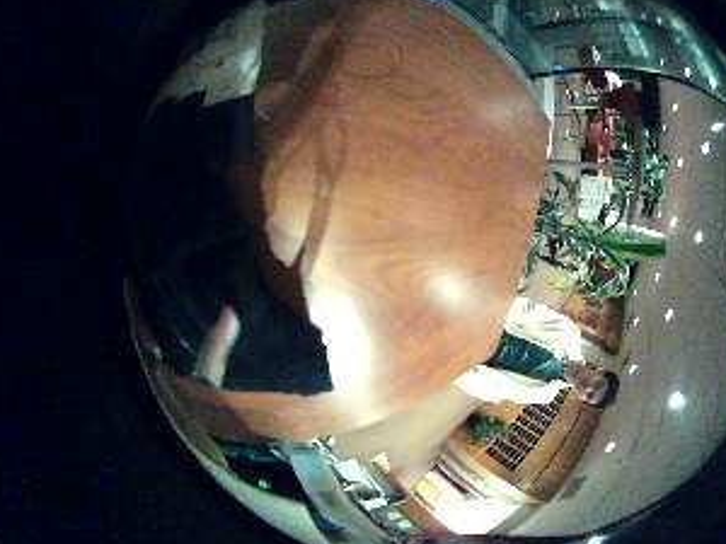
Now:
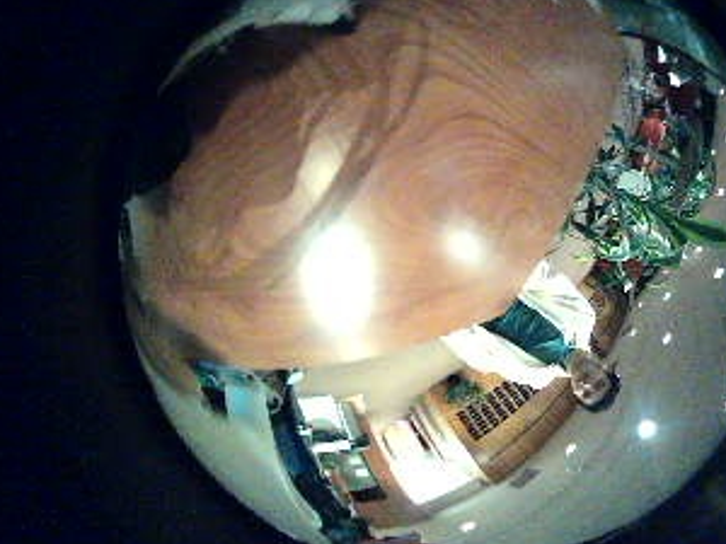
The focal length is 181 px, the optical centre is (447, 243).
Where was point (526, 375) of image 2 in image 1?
[535, 396]
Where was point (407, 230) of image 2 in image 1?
[427, 337]
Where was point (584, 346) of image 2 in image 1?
[577, 357]
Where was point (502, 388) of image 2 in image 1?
[524, 415]
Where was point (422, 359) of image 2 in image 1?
[436, 407]
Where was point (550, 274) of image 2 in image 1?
[530, 307]
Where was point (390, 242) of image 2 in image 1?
[420, 345]
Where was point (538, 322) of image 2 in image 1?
[530, 349]
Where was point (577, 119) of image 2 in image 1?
[508, 235]
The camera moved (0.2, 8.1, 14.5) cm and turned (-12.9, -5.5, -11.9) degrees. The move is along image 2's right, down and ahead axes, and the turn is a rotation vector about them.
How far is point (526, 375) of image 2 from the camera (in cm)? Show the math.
Same point in image 1: (535, 396)
Lens distortion: too large to triangulate
Depth by eye ≈ 56.4 cm
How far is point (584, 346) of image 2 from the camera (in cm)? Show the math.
Same point in image 1: (577, 357)
Lens distortion: too large to triangulate
Depth by eye ≈ 56.1 cm
